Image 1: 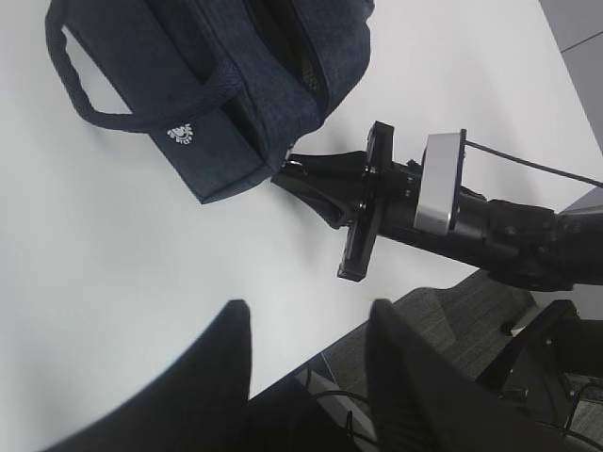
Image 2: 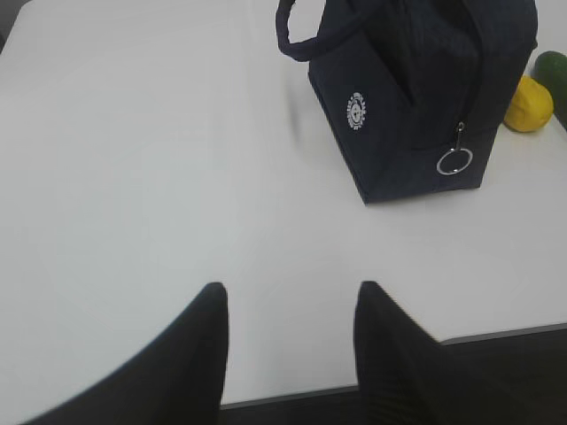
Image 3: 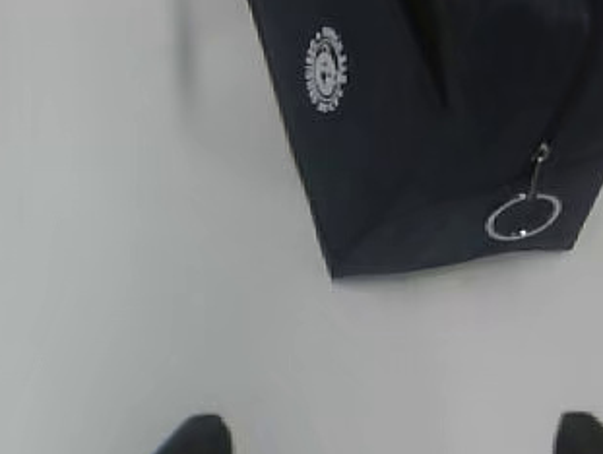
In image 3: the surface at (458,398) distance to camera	413 millimeters.
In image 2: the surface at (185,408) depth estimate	77 millimeters.
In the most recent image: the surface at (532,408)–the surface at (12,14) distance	288 millimeters.
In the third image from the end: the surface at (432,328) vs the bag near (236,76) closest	The bag near (236,76).
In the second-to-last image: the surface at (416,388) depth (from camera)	71 millimeters.
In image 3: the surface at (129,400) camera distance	385 millimeters.
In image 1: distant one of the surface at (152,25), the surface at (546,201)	The surface at (546,201).
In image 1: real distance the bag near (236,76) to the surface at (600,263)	261 millimeters.
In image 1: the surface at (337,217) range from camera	382 millimeters.
